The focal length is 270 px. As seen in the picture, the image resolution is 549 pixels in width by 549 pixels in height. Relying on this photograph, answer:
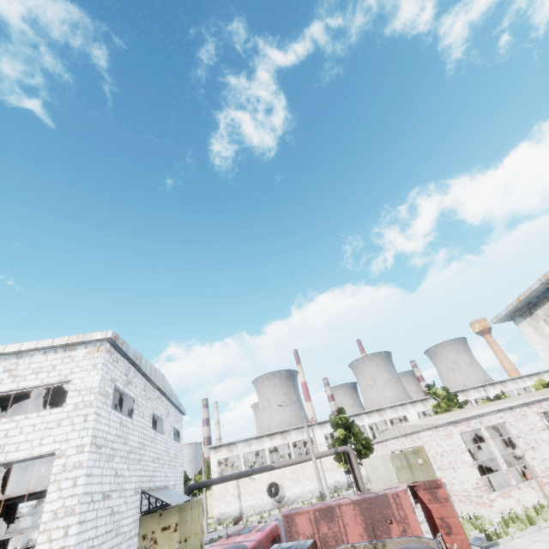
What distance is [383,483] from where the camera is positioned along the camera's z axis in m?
23.8

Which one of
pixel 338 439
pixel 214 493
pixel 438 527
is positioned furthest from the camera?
pixel 214 493

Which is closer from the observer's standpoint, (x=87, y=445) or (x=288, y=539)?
(x=87, y=445)

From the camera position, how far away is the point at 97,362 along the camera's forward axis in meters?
11.8

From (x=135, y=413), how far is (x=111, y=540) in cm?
521

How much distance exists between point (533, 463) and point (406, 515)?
13.2m

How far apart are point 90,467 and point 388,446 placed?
24612 mm

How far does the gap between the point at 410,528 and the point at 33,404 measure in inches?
849

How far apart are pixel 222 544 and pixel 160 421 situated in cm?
1210

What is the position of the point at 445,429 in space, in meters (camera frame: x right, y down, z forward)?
(11.17, 10.11, 17.92)

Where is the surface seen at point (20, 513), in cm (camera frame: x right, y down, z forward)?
(-3616, 3397, 3903)

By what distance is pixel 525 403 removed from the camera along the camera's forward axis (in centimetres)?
1931

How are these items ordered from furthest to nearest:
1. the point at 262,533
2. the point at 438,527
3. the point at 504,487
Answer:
the point at 504,487 → the point at 438,527 → the point at 262,533

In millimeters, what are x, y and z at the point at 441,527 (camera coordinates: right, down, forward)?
(6724, 10181, 11062)

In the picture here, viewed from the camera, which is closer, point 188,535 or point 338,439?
point 188,535

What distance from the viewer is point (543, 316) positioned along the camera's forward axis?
1054 centimetres

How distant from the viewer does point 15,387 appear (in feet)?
36.1

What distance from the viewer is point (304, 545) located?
739cm

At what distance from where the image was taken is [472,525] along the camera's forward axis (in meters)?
14.7

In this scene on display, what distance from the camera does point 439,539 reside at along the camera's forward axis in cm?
614

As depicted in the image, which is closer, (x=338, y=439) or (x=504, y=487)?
(x=504, y=487)

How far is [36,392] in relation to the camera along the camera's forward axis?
14289 millimetres

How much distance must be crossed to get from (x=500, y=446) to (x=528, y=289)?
17.2m
